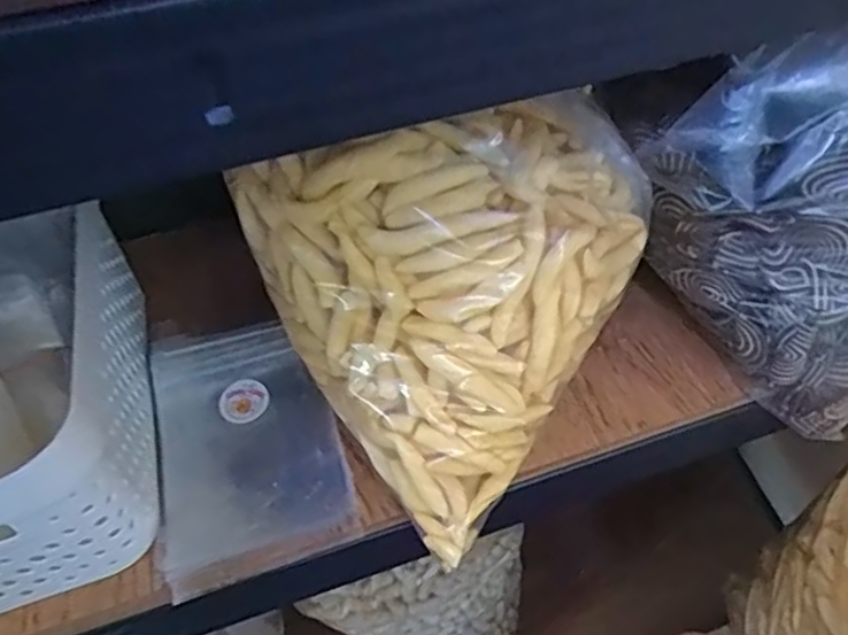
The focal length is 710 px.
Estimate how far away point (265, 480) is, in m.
0.41
